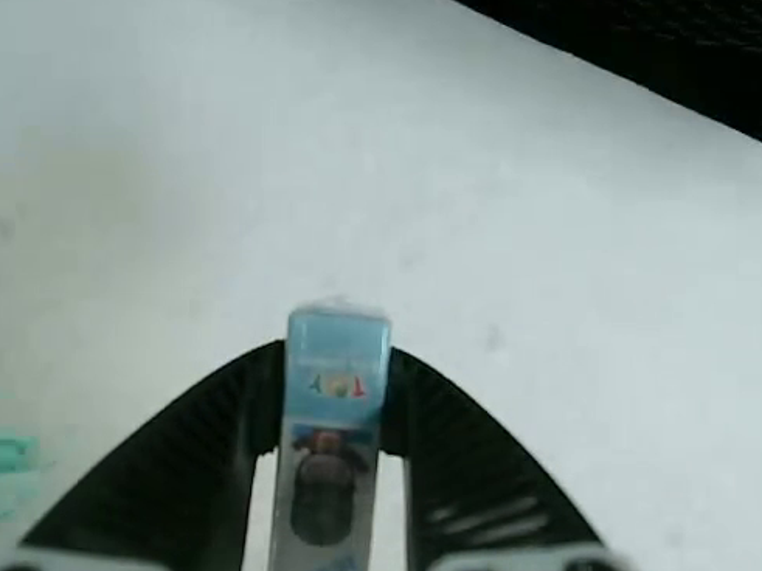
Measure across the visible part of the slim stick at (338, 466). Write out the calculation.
True size ≈ 1.8 cm
Endpoints: (278, 462), (376, 470)
Size in pixels = sqrt((376 - 278)^2 + (470 - 462)^2) = 98 px
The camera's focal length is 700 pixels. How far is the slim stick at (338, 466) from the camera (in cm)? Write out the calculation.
Depth = focal length * true size / size in pixels = 700 * 1.8 / 98 = 12.9 cm
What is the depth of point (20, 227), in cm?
31.0
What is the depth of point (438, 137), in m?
0.342
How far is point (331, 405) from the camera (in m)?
0.128
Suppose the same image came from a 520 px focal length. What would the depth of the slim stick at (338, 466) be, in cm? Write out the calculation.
Depth = focal length * true size / size in pixels = 520 * 1.8 / 98 = 9.6 cm
